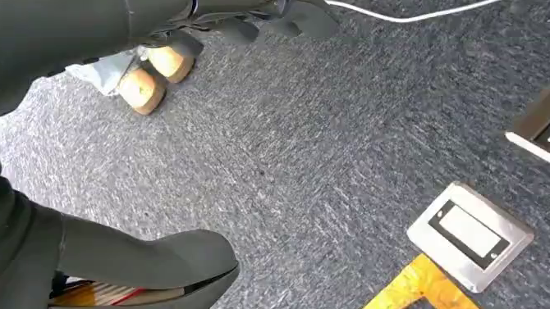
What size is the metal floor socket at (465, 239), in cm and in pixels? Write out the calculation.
Real size ~ 11.9 cm
Endpoints: (441, 266), (496, 206)
Size in the image = sqrt((496 - 441)**2 + (266 - 206)**2) = 81 px
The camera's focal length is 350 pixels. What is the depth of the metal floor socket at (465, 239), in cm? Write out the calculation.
Depth = focal length * real size / size in the image = 350 * 11.9 / 81 = 51.4 cm
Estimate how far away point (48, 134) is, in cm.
116.8
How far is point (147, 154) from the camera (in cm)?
89.9
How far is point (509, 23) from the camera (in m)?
0.592
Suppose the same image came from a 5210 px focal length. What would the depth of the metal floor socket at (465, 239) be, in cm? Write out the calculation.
Depth = focal length * real size / size in the image = 5210 * 11.9 / 81 = 765.4 cm
